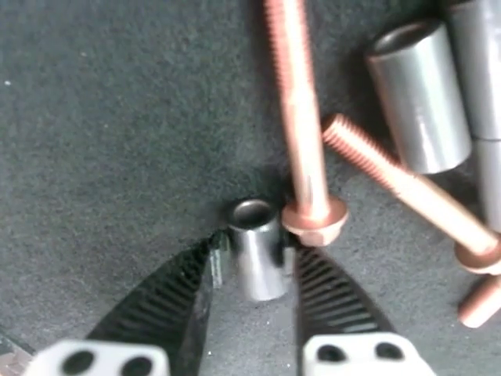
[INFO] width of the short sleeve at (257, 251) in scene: 2.0 cm
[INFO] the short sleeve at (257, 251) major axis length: 3.7 cm
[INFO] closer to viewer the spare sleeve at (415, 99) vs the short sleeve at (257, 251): The spare sleeve
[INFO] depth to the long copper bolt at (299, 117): 9.6 cm
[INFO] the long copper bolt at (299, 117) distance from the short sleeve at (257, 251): 4.7 cm
